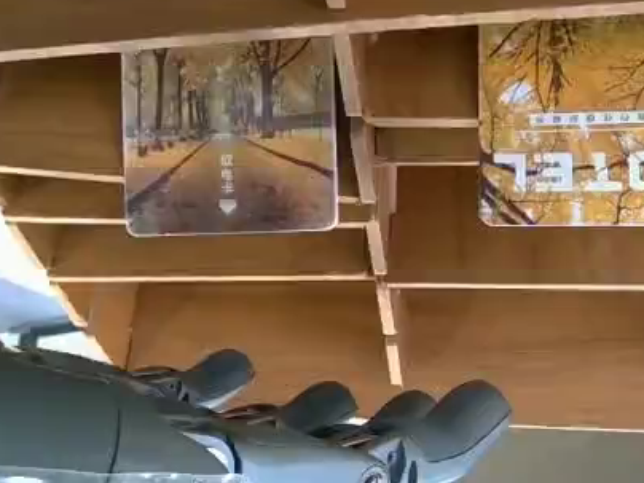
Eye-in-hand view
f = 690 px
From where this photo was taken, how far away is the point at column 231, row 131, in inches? Depth: 6.8 in.
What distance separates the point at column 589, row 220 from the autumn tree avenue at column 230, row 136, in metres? 0.087 m or so.
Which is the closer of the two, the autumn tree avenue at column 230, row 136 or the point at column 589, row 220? The point at column 589, row 220, by the look of it.
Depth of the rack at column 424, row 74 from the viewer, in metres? 0.162 m or so.
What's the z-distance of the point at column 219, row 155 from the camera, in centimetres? I'd estimate 17.2 cm.
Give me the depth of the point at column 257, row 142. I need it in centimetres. I'd estimate 17.0 cm.
